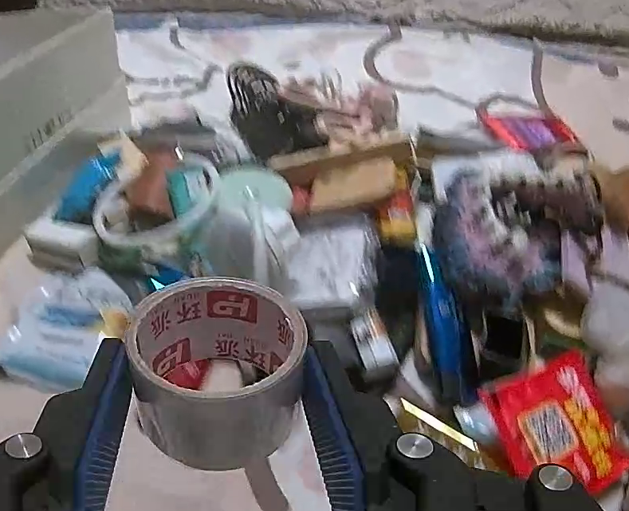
The camera depth at the surface at (483, 328) is 0.22 m.
The depth of the surface at (29, 76) minus the depth of the surface at (416, 463) comes out to 0.21 m.
As the crow flies, the surface at (416, 463) to the surface at (483, 328) is 0.15 m.
For the surface at (561, 135) versus the surface at (282, 199), the deeper object is the surface at (561, 135).
